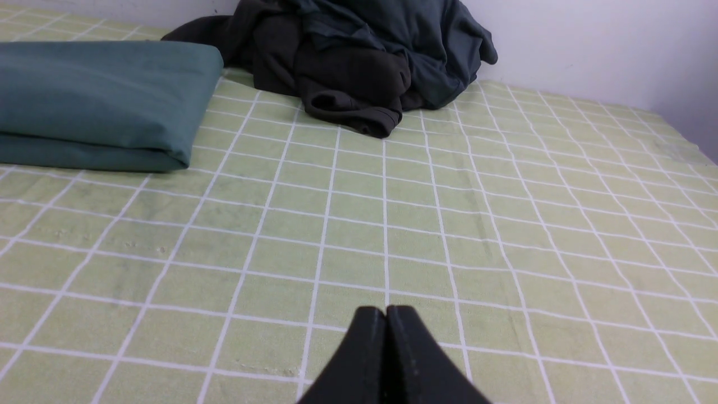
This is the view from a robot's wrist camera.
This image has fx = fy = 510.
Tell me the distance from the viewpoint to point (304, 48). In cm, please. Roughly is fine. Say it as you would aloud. Sixty centimetres.
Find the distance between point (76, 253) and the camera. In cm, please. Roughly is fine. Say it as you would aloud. Thirty-three centimetres.
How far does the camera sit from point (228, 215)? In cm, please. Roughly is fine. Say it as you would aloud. Thirty-nine centimetres.
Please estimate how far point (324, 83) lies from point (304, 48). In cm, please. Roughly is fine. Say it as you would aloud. Five centimetres.
